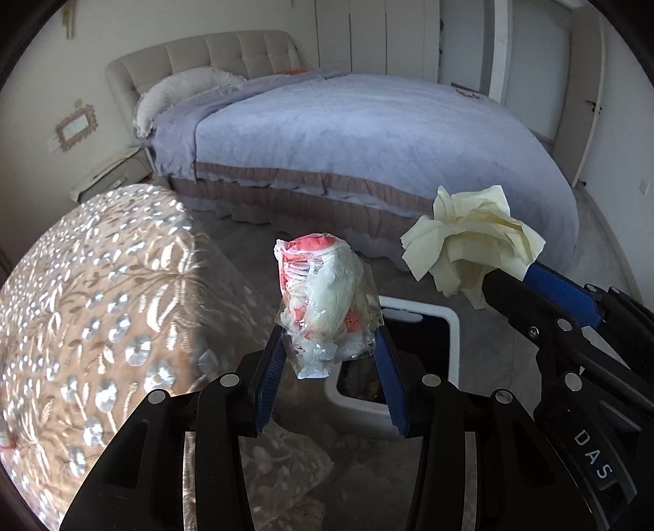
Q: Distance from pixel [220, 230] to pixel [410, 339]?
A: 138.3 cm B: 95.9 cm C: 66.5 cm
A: B
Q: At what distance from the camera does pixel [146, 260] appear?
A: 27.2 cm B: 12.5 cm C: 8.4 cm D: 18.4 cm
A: D
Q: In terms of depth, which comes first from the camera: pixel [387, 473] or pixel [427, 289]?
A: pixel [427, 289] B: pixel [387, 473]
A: B
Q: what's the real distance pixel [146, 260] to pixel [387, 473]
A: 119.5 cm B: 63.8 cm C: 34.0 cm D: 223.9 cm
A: B
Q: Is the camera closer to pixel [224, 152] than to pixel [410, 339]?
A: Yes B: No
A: B
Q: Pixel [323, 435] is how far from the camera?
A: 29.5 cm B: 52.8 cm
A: B
